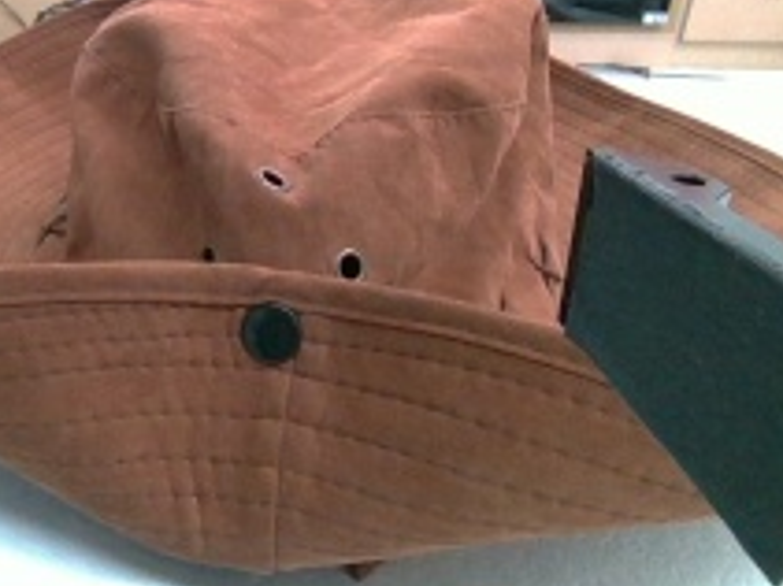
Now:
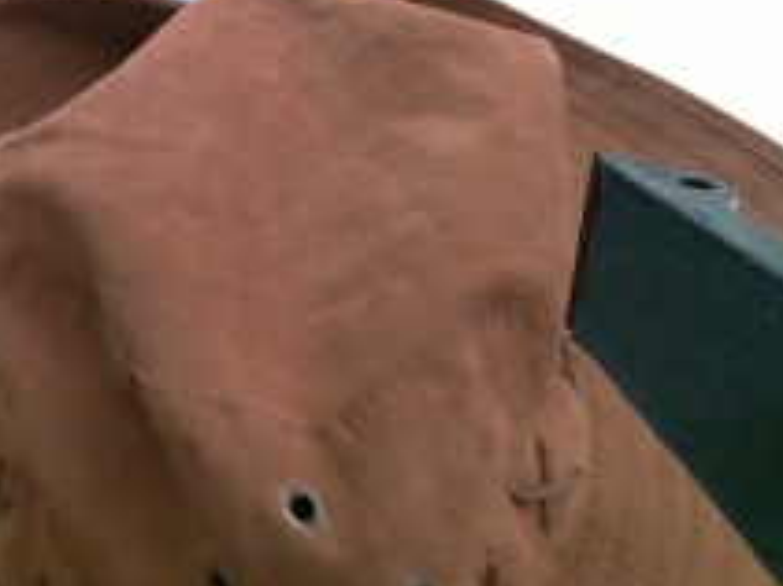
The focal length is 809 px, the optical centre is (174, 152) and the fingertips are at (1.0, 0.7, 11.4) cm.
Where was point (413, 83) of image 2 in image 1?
[421, 0]
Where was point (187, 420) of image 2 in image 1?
[202, 124]
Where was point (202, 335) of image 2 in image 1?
[227, 88]
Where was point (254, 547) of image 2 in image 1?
[233, 191]
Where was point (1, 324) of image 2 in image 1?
[86, 118]
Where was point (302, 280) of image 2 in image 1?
[307, 95]
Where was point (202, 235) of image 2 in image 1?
[240, 52]
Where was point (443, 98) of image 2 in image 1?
[439, 6]
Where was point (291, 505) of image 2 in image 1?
[266, 176]
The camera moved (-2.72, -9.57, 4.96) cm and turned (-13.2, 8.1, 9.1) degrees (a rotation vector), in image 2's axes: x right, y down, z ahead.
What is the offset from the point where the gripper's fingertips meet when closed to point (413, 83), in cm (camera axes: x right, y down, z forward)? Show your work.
Same point in image 1: (421, 0)
Lens distortion: small
Corrected for the turn = (421, 0) rotated by (13.2, -8.1, -9.1) degrees = (271, -228)
Parallax in y = -228 − 83 = -311 px
Pixels from centre = -228 − 152 = -380 px
Depth = (focal length × move down − pixels from centre × move ahead) / parallax = (809 × (-9.57) − (-380) × 4.96) / (-311) = (-7742.13 − (-1884.8)) / (-311) = -5857.33 / (-311) = 18.8 cm
Right of the camera = (x − centre x) × depth / focal length = (413 − 174) × 18.8 / 809 = 5.6 cm
Down from the camera = (y − centre y) × depth / focal length = (83 − 152) × 18.8 / 809 = -1.6 cm
Offset = (right, down, depth) − fingertips = (5.6, -1.6, 18.8) − (1.0, 0.7, 11.4) = (4.6, -2.3, 7.4) cm
Would the fingertips close on that exact spot? no
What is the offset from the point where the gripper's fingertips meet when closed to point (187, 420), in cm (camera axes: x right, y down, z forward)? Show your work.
Same point in image 1: (202, 124)
Lens distortion: small
Corrected for the turn = (202, 124) rotated by (13.2, -8.1, -9.1) degrees = (66, -63)
Parallax in y = -63 − 420 = -483 px
Pixels from centre = -63 − 152 = -215 px
Depth = (focal length × move down − pixels from centre × move ahead) / parallax = (809 × (-9.57) − (-215) × 4.96) / (-483) = (-7742.13 − (-1066.4)) / (-483) = -6675.73 / (-483) = 13.8 cm
Right of the camera = (x − centre x) × depth / focal length = (187 − 174) × 13.8 / 809 = 0.2 cm
Down from the camera = (y − centre y) × depth / focal length = (420 − 152) × 13.8 / 809 = 4.6 cm
Offset = (right, down, depth) − fingertips = (0.2, 4.6, 13.8) − (1.0, 0.7, 11.4) = (-0.8, 3.9, 2.4) cm
Would the fingertips close on that exact spot? no
